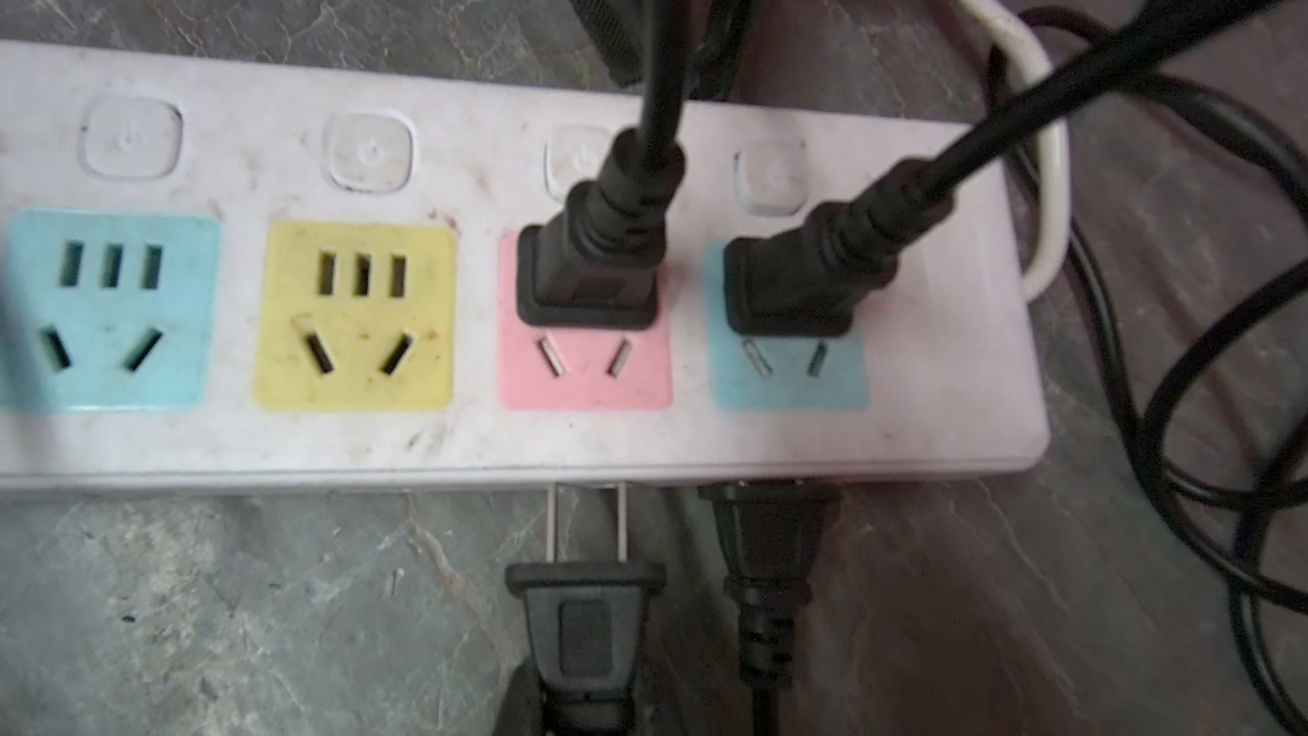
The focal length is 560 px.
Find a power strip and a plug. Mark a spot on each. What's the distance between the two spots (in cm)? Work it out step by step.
Power strip: at (212, 303), depth: about 9.7 cm
Plug: at (587, 258), depth: about 8.9 cm
Offset across the image: about 6.6 cm
Depth offset = 9.7 - 8.9 = 0.8 cm
Straight-line distance = sqrt(offset across the image^2 + depth offset^2) = sqrt(6.6^2 + 0.8^2) = 6.6 cm
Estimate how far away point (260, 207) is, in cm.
10.2
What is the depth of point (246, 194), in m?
0.10
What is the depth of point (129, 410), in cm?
9.2
